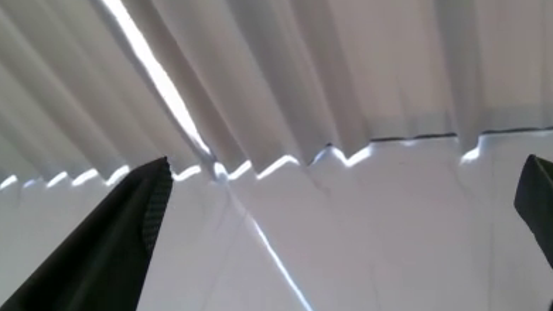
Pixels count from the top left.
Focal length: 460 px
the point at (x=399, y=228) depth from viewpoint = 1.29 metres
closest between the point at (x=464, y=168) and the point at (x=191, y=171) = The point at (x=464, y=168)
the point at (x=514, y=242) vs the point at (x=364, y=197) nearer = The point at (x=514, y=242)
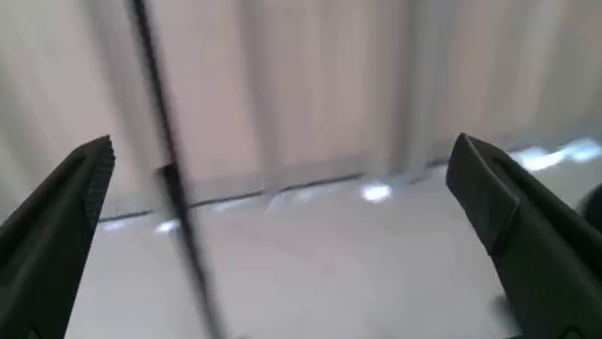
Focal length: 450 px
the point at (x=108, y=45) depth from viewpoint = 1.18 metres
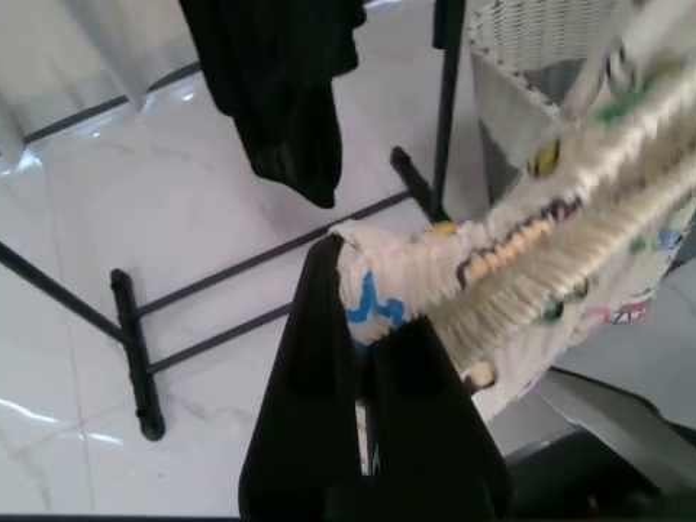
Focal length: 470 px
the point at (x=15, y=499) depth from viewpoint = 0.84 metres
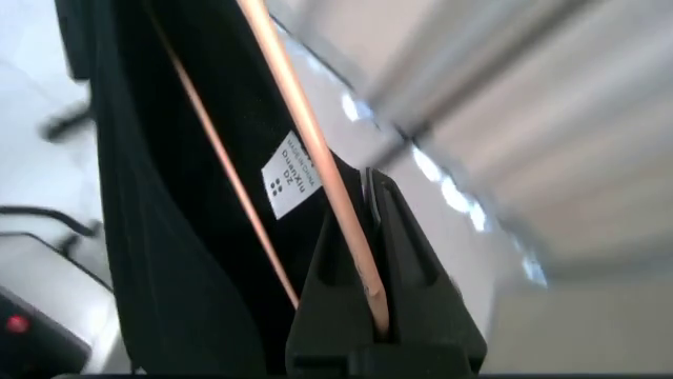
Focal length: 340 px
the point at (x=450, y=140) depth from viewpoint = 1.46 metres
